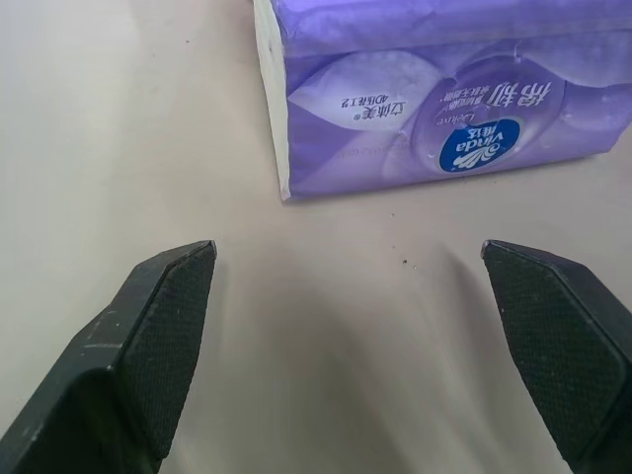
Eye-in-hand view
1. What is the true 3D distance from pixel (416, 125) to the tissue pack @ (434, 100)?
Roughly 0.009 m.
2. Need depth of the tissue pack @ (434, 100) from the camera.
Roughly 0.104 m.
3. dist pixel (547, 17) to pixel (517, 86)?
Roughly 0.018 m.
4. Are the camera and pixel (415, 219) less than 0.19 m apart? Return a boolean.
True
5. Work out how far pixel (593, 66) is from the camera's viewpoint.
Roughly 0.106 m.
